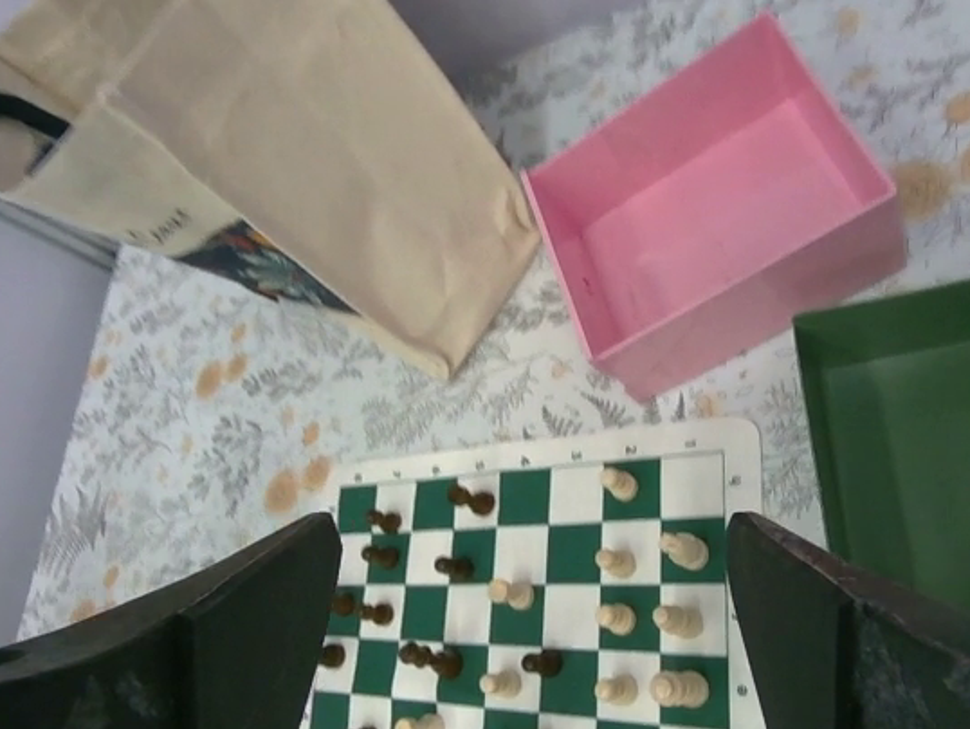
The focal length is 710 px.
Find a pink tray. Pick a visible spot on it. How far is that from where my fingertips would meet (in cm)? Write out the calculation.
Where the fingertips would meet: at (527, 533), depth ≈ 14.9 cm
Pink tray: at (727, 208), depth ≈ 44.3 cm
Forward = object depth - fingertip depth = 44.3 - 14.9 = 29.4 cm
Right of the fingertips ≈ 12.3 cm
Down from the fingertips ≈ -16.5 cm
Distance = √(forward² + right² + down²) = √(29.4² + 12.3² + (-16.5)²) = 35.9 cm
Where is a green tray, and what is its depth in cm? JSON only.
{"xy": [954, 397], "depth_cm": 34.8}
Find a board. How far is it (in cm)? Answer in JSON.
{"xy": [695, 470], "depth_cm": 40.7}
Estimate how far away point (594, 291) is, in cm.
44.7
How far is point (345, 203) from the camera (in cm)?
41.8
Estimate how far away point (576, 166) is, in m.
0.45
